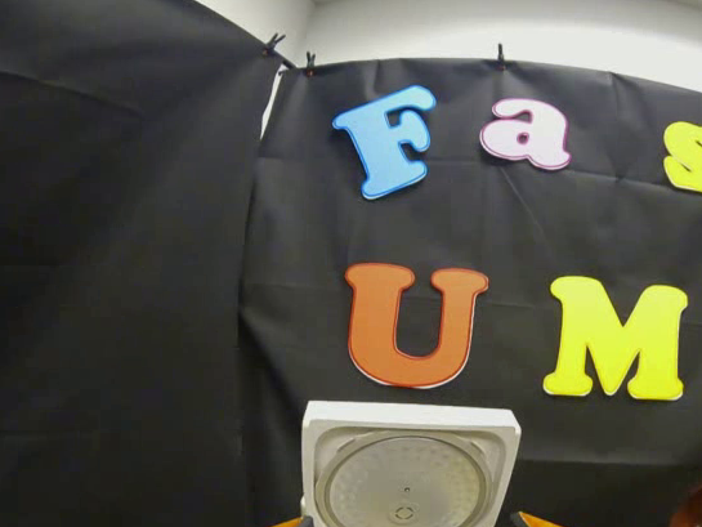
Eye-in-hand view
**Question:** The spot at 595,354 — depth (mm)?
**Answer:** The spot at 595,354 sits about 723 mm away.

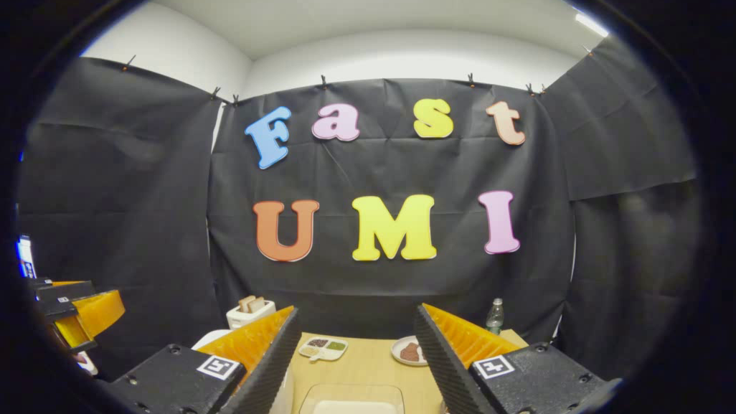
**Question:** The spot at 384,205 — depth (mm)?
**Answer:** The spot at 384,205 sits about 1021 mm away.

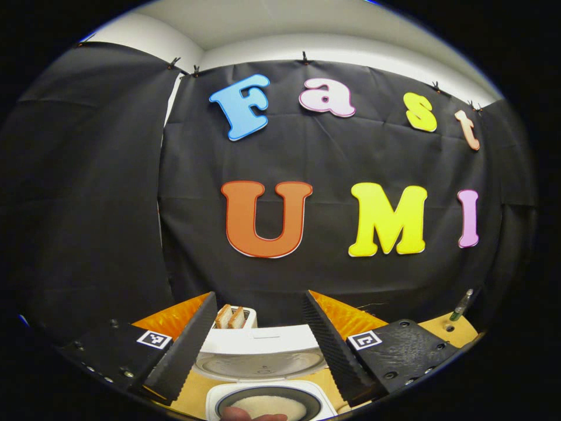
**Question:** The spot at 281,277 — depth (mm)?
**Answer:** The spot at 281,277 sits about 600 mm away.

